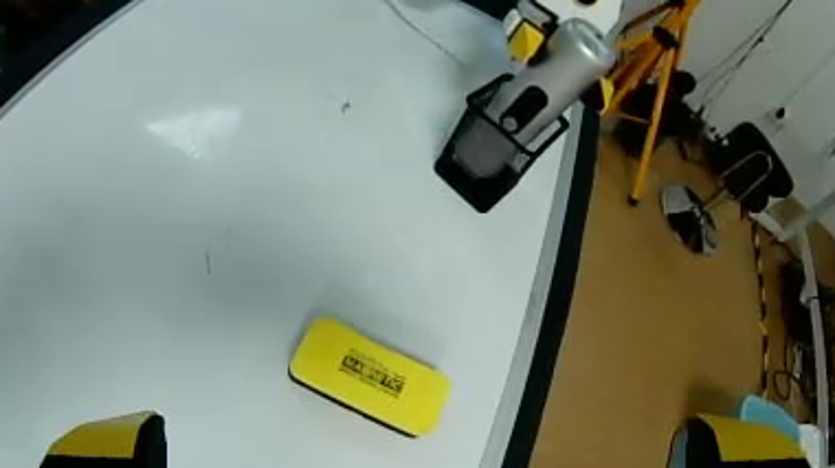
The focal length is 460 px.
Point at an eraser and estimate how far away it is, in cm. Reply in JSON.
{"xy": [370, 376], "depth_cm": 30.6}
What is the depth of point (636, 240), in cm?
168.2
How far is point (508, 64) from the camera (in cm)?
60.4
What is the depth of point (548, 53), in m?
0.324
